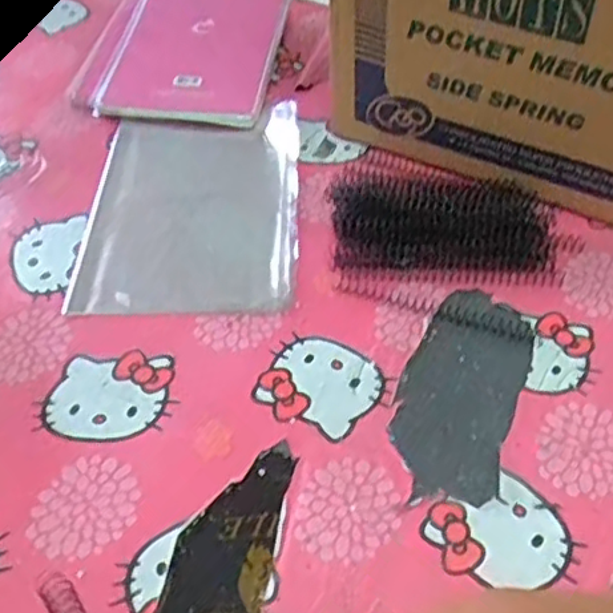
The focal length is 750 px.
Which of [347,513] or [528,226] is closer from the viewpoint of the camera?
[347,513]

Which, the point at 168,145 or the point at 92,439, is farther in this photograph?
the point at 168,145

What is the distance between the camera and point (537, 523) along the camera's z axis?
43.4cm

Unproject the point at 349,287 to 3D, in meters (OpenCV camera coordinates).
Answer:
(0.032, -0.014, 0.564)

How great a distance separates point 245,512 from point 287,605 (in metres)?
0.062

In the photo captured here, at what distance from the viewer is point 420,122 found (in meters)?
0.631

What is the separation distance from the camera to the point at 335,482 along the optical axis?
0.463m

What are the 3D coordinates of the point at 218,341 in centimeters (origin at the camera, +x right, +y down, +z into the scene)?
(-6.3, 2.5, 54.5)

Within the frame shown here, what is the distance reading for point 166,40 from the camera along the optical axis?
77.7cm

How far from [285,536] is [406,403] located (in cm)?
11.9

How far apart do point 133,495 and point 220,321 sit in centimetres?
14.5

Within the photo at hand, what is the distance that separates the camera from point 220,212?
2.060 feet

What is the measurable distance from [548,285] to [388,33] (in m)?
0.233

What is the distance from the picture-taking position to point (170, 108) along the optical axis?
28.55 inches

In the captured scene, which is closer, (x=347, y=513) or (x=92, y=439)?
(x=347, y=513)

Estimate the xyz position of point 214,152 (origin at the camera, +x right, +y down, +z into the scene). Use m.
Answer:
(-0.082, -0.139, 0.688)

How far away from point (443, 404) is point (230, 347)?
0.511ft

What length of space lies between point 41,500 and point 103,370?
0.328 ft

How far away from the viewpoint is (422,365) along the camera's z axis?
1.695ft

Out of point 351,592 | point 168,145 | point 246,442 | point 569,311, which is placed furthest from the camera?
point 168,145

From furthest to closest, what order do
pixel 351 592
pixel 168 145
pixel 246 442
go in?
pixel 168 145, pixel 246 442, pixel 351 592

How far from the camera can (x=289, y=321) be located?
1.823ft

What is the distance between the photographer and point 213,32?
0.786 metres
